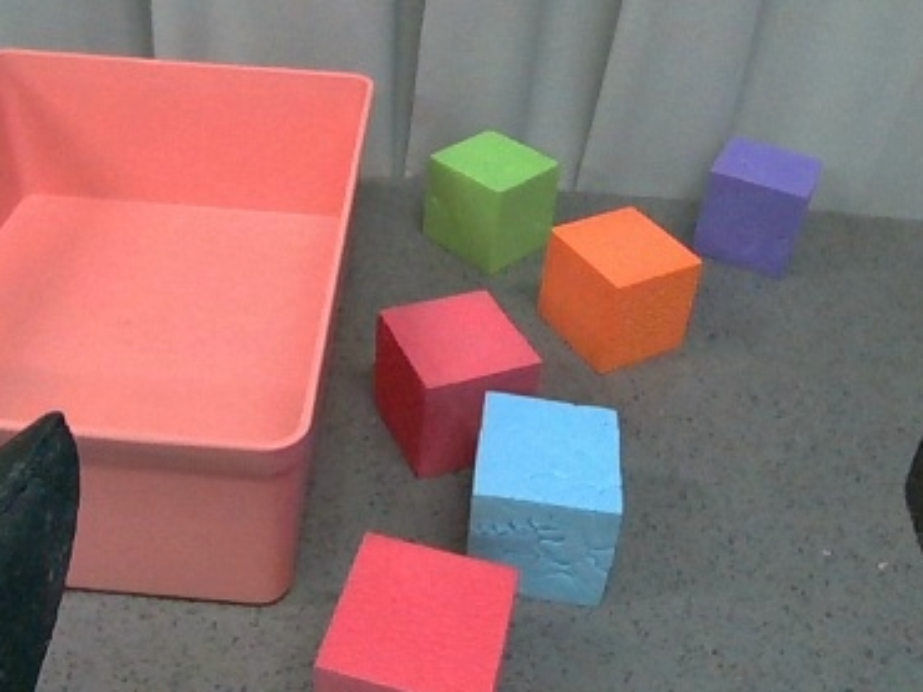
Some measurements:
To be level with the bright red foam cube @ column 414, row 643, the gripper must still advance 15cm.
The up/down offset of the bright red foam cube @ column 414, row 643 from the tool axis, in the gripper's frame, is 21cm down.
